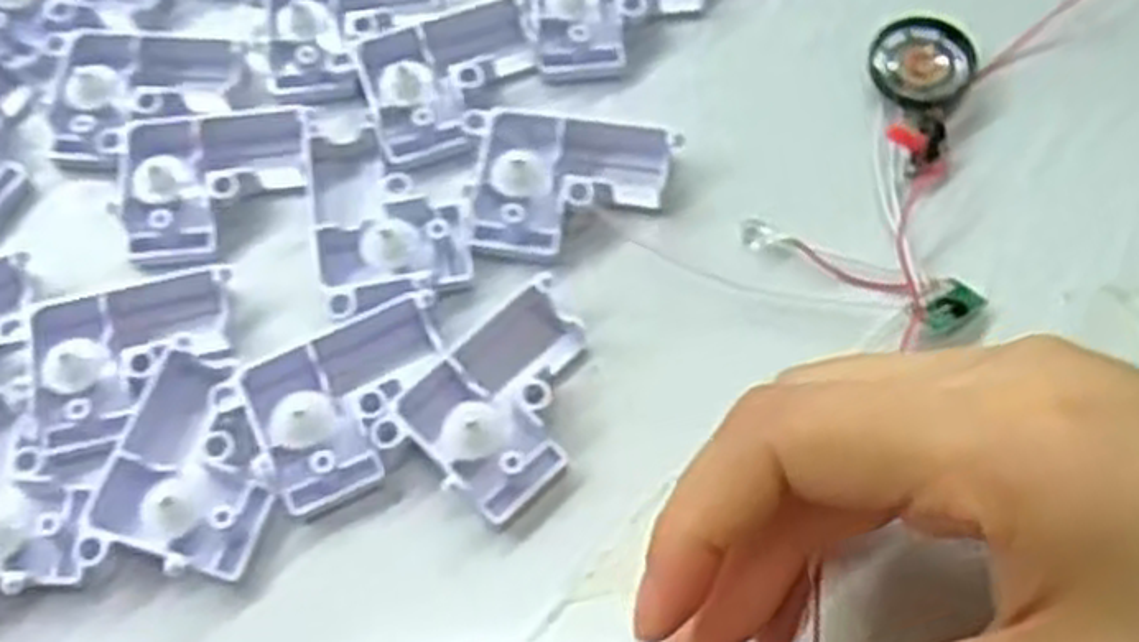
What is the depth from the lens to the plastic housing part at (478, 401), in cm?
27.1
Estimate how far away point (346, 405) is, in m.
0.27
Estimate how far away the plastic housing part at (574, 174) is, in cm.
29.4
